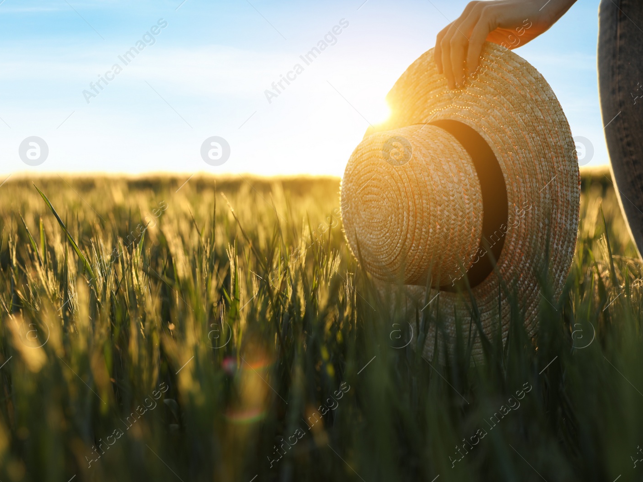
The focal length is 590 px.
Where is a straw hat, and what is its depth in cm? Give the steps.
Pixel: (465, 196)
Endpoints: (450, 346), (487, 43)
Apparent size = sqrt((487 - 450)**2 + (346 - 43)**2) = 305 px
Real size ~ 35.0 cm
Distance from the camera = focal length * real size / apparent size = 590 * 35.0 / 305 = 67.7 cm
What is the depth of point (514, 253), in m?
0.683
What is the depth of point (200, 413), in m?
0.356
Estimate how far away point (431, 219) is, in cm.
66.6
